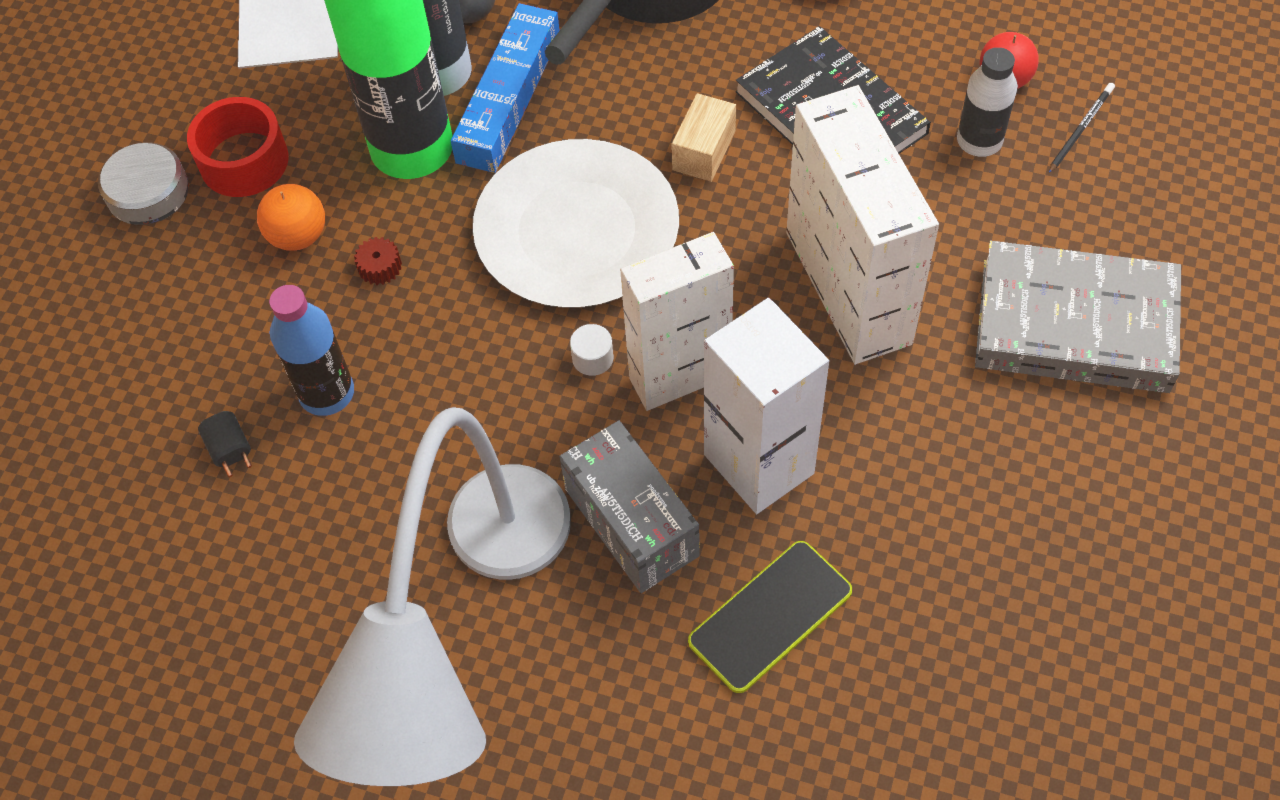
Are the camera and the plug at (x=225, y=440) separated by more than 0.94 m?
Yep.
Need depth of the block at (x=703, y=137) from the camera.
About 1.56 m.
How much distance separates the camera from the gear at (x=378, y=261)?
About 1.53 m.
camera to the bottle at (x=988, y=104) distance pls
About 1.52 m.
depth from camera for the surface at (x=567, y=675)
About 1.33 m.
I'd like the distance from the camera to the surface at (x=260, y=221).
About 1.53 m.
